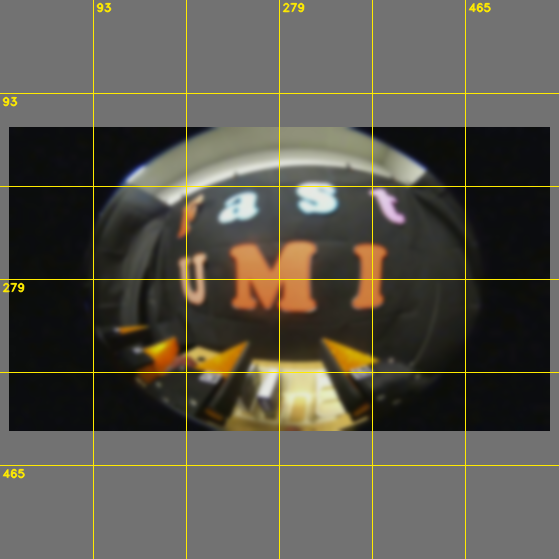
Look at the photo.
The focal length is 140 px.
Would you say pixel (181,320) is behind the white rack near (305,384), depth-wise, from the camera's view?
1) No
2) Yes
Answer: 2)
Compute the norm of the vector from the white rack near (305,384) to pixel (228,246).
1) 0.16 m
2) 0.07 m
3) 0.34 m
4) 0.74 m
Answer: 4)
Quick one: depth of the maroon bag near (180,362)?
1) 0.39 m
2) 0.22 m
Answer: 1)
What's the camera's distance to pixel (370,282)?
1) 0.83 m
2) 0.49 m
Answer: 2)
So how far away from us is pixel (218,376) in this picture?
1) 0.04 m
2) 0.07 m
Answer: 2)
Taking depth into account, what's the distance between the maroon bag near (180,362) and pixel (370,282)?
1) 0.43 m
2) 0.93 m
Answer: 2)
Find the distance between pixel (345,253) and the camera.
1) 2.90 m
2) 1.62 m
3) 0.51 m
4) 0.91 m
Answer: 3)
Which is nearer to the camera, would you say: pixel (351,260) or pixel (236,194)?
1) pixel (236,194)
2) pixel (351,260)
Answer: 2)
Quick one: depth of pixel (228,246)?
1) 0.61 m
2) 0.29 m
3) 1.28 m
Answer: 1)
